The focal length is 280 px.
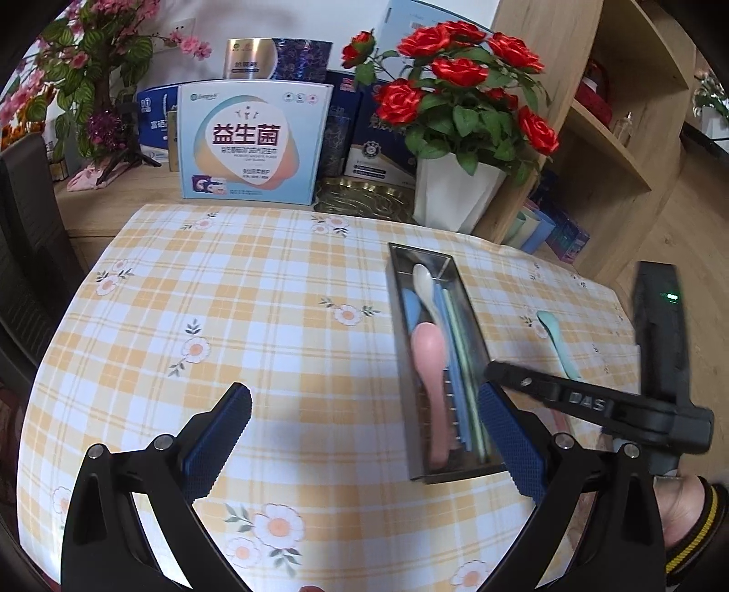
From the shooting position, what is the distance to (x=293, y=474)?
18.8cm

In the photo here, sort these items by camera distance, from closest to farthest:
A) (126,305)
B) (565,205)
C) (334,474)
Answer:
(334,474)
(126,305)
(565,205)

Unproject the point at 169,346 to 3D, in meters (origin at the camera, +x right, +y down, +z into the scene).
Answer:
(-0.194, 0.044, 0.231)

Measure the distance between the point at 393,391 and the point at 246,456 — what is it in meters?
0.149

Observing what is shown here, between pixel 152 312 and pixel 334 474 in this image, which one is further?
pixel 152 312

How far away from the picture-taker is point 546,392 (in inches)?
5.14

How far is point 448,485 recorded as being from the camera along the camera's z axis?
0.205m

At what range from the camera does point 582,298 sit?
519 mm

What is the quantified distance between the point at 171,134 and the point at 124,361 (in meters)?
0.585

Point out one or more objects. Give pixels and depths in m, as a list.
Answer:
- worktop [237,319]: 0.276 m
- steel utensil tray [469,314]: 0.308 m
- mint spoon [556,342]: 0.370 m
- white spoon [426,292]: 0.354 m
- pink spoon [429,383]: 0.257 m

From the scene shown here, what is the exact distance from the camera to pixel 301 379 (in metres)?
0.250

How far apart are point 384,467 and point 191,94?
59.2 centimetres

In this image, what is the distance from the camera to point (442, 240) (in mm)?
476

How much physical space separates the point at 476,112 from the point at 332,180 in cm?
39.0

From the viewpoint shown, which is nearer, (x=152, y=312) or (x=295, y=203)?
(x=152, y=312)

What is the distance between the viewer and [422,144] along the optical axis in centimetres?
35.9

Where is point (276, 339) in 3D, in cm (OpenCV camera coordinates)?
(-8.7, 3.6, 27.3)

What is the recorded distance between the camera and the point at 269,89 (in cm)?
33.8
